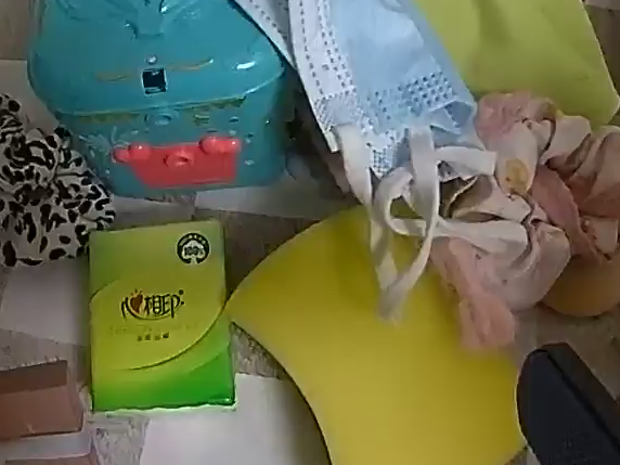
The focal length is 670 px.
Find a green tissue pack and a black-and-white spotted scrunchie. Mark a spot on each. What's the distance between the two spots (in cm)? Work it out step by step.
Green tissue pack: pixel (159, 330), depth ≈ 21.2 cm
Black-and-white spotted scrunchie: pixel (9, 188), depth ≈ 23.1 cm
Offset across the image ≈ 7.3 cm
Depth offset = 23.1 - 21.2 = 1.9 cm
Distance = √(offset across the image² + depth offset²) = √(7.3² + 1.9²) = 7.5 cm
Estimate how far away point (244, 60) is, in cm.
18.6
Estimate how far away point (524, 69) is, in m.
0.221
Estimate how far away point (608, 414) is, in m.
0.079
